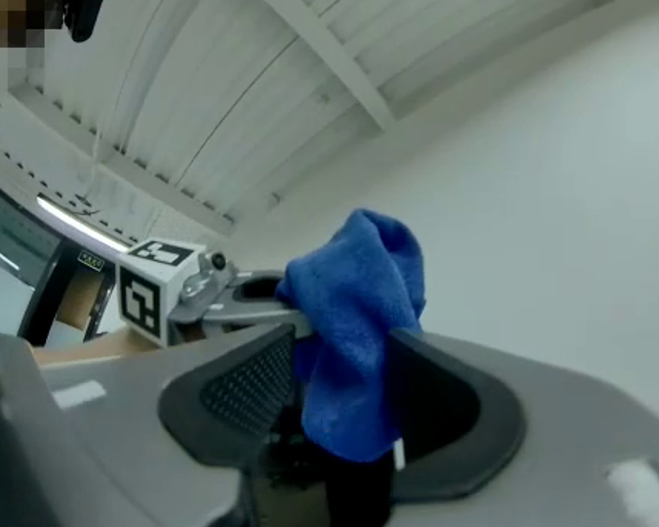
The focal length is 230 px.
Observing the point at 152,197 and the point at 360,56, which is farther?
the point at 152,197

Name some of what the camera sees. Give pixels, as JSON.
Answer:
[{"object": "cloth", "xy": [349, 323]}]

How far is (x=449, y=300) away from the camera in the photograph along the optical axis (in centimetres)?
67.4

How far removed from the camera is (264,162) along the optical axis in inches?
64.03

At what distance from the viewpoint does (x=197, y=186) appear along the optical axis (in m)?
1.853

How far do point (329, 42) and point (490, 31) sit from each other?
0.932m

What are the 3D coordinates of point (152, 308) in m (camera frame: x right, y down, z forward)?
(-0.137, 0.039, 0.162)

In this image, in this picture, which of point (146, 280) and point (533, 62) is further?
point (533, 62)

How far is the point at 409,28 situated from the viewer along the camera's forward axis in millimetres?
788

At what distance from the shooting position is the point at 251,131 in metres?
1.395

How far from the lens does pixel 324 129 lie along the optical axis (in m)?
1.386

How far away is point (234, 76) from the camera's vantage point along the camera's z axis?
1053 millimetres

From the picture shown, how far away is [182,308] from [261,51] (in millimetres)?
1433

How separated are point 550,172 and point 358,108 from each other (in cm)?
113.9

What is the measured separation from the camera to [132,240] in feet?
8.851

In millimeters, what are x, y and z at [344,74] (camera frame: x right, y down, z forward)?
(67, -936, 923)

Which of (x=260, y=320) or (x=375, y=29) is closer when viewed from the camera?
(x=260, y=320)

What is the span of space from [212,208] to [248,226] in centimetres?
45.4
